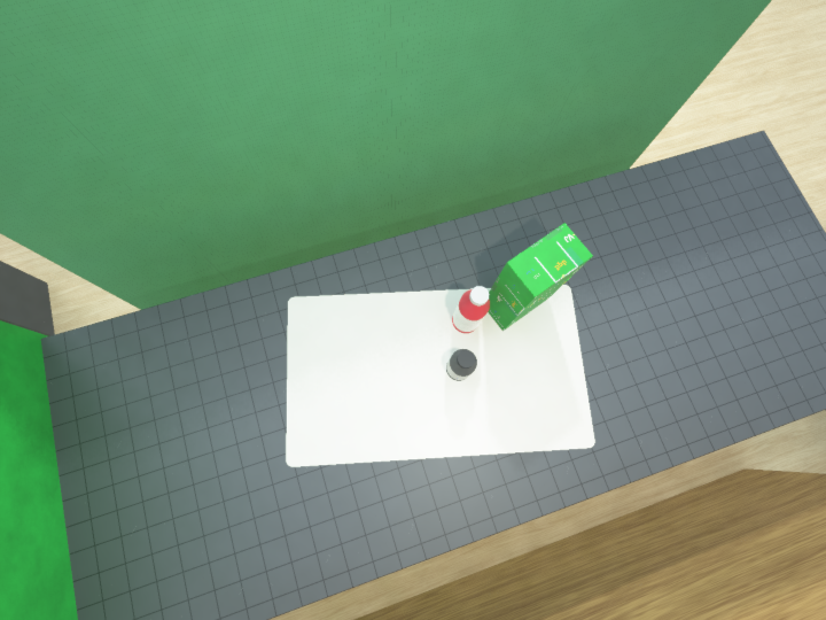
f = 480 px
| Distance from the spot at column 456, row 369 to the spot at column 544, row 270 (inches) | 9.1 inches |
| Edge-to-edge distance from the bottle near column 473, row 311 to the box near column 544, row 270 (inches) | 0.8 inches |
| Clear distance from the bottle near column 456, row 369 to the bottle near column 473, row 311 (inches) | 1.8 inches |
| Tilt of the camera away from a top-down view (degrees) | 16 degrees |
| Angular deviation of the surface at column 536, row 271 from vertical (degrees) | 90 degrees |
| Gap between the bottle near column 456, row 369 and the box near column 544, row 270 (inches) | 3.6 inches |
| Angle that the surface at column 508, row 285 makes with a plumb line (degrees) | 0 degrees |
